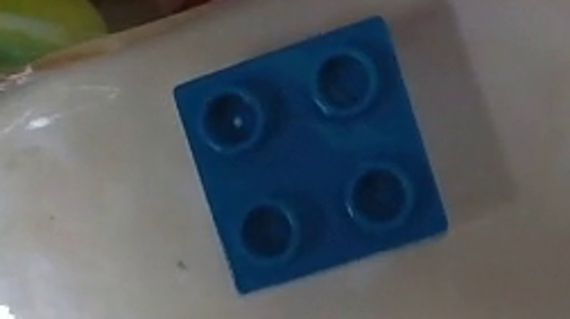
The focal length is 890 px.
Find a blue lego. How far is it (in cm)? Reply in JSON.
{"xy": [308, 150], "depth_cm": 12.3}
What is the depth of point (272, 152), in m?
0.12
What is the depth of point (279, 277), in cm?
12.6
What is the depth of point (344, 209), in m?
0.12
